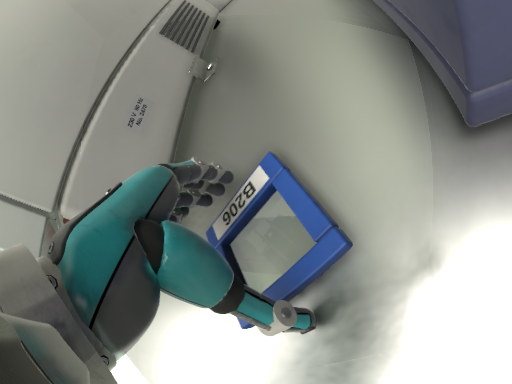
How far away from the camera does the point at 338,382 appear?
0.211 ft

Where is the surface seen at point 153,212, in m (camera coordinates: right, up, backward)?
(-0.030, -0.006, -0.061)

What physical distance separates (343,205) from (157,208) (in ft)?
0.240

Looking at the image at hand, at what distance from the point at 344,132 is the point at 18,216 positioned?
21.8 cm

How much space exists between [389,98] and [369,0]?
102 millimetres

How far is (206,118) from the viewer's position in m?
0.226

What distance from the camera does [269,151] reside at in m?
0.126

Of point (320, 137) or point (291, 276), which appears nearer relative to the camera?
point (291, 276)

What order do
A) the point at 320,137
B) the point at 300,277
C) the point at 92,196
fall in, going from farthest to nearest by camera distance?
1. the point at 92,196
2. the point at 320,137
3. the point at 300,277

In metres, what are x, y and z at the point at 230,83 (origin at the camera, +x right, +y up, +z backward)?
(-0.026, 0.112, -0.213)

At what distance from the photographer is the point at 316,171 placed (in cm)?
10.8

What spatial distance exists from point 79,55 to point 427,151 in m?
0.284

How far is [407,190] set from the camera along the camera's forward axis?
0.240 feet

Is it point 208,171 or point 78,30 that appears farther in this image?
point 78,30

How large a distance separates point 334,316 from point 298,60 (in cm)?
16.2

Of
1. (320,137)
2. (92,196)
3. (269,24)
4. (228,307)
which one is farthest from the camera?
(269,24)

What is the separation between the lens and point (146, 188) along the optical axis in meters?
0.065

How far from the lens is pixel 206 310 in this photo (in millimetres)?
135

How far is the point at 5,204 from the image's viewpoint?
0.089 m

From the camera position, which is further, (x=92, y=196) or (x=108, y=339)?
(x=92, y=196)

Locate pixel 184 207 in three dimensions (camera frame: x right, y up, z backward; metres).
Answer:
(-0.045, -0.010, -0.136)

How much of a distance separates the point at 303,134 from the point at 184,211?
0.084 metres

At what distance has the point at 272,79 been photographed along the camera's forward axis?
0.527 ft
